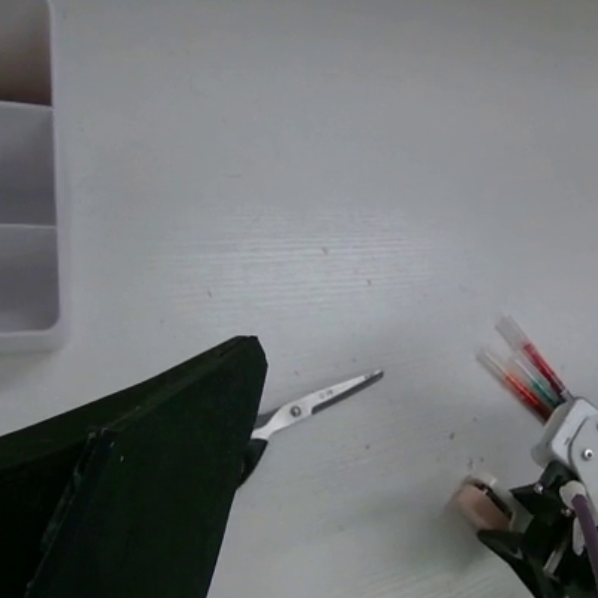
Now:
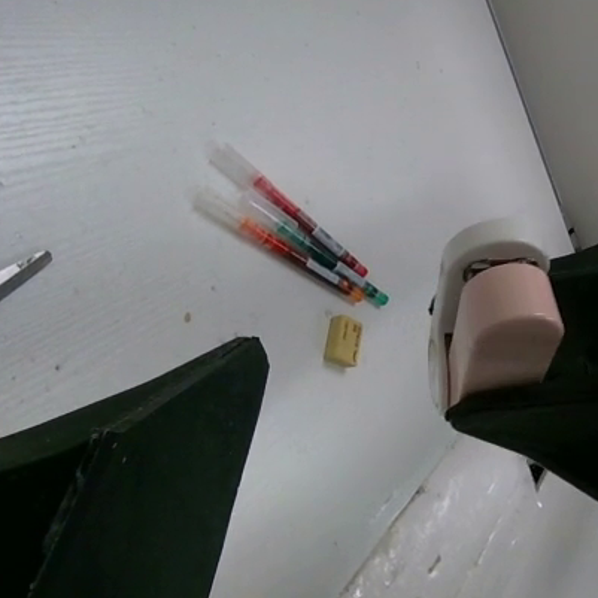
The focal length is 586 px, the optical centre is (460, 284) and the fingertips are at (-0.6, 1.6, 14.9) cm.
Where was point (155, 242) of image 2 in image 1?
[445, 378]
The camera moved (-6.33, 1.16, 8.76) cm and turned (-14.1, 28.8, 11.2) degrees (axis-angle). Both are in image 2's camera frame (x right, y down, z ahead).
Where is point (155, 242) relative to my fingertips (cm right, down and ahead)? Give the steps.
Match in image 1: (445, 378)
Lens distortion: small, but the shift is too small to rely on once the turn is undone
Depth by eye ~ 32.3 cm
Right of the camera ~ -17.0 cm
Down from the camera ~ -2.3 cm
From the fingertips = (right, down, depth) - fingertips = (-17.0, -2.3, 32.3) - (-0.6, 1.6, 14.9) = (-16.4, -3.9, 17.4) cm
Between the fingers? no
